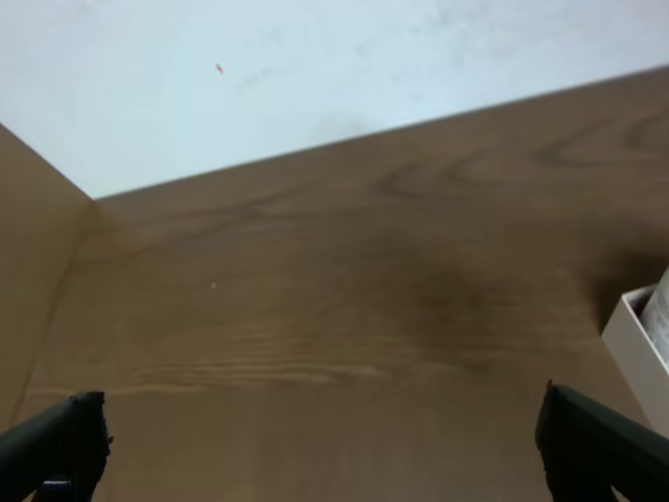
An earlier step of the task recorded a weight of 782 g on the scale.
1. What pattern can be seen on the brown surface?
It has a wood-grain pattern with darker and lighter wavy streaks.
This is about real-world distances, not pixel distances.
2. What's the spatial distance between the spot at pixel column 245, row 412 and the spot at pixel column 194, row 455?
7.4 cm
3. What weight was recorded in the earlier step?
The recorded weight was 782 g.
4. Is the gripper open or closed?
The gripper is open, with its two dark fingers wide apart.
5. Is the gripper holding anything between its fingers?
No, nothing.
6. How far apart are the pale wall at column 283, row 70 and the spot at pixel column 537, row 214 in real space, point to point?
~35.2 cm
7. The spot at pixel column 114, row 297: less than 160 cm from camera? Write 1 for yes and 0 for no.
1
